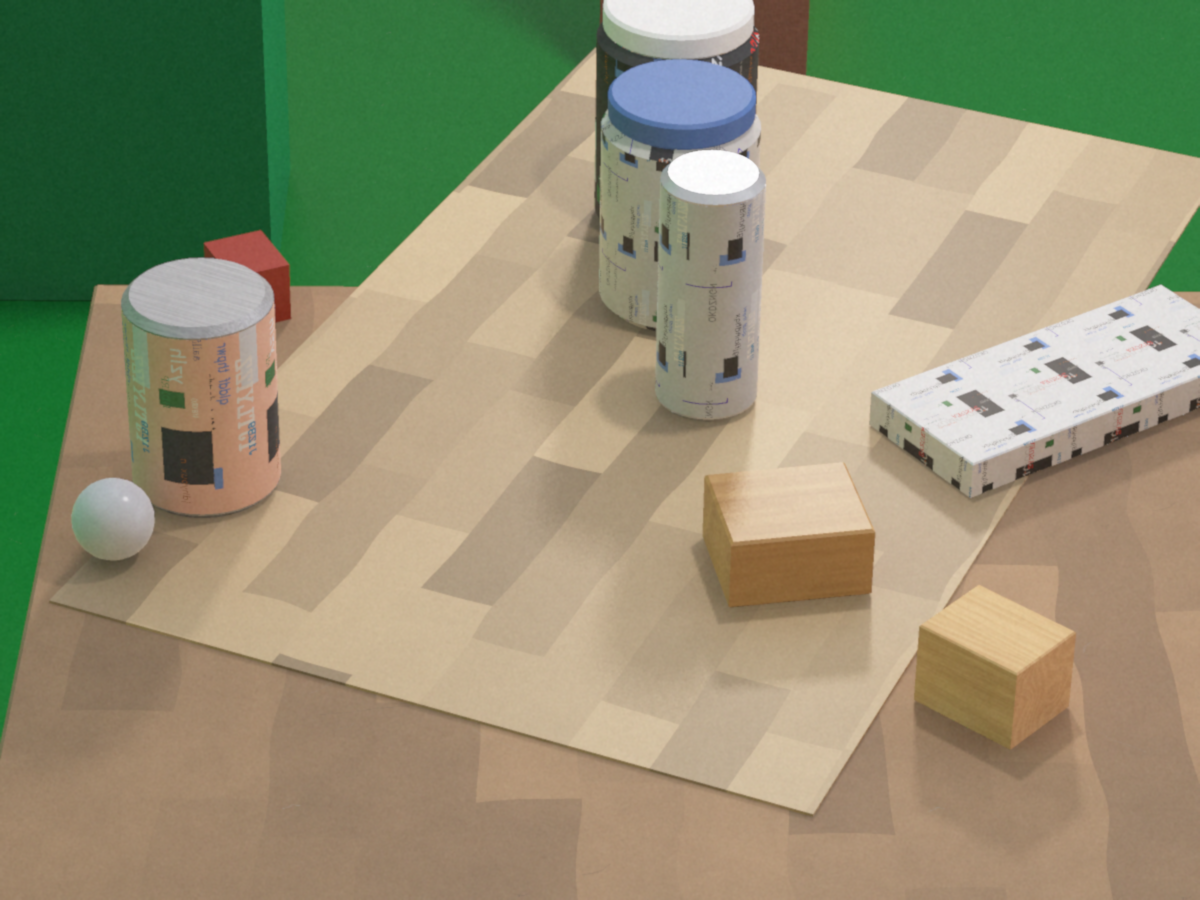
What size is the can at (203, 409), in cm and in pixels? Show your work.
Actual span ~ 12.8 cm
Edges: (194, 258), (211, 517)
Span in pixels = sqrt((211 - 194)**2 + (517 - 258)**2) = 260 px
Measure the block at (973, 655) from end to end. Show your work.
Actual span ~ 7.9 cm
Edges: (919, 629), (1068, 703)
Span in pixels = sqrt((1068 - 919)**2 + (703 - 629)**2) = 166 px
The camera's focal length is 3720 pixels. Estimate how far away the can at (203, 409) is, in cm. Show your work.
Depth = focal length * actual span / span in pixels = 3720 * 12.8 / 260 = 183.1 cm
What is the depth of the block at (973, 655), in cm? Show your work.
Depth = focal length * actual span / span in pixels = 3720 * 7.9 / 166 = 177.0 cm
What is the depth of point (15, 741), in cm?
168.8
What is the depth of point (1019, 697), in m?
1.678
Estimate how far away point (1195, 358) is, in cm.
193.8
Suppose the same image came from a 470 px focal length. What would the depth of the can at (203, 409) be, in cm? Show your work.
Depth = focal length * actual span / span in pixels = 470 * 12.8 / 260 = 23.1 cm
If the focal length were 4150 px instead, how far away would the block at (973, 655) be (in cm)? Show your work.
Depth = focal length * actual span / span in pixels = 4150 * 7.9 / 166 = 197.5 cm
